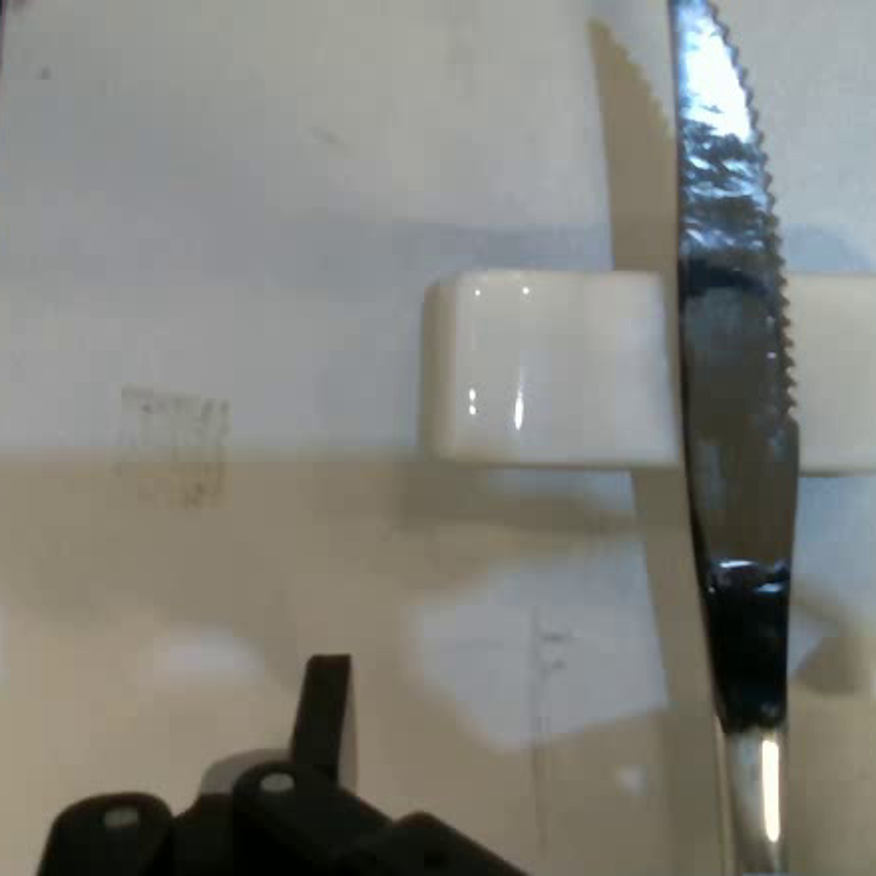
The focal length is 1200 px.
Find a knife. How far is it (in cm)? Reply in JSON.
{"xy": [733, 401], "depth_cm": 19.1}
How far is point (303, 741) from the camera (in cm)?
14.5
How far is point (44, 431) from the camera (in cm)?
21.8
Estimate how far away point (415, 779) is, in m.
0.216
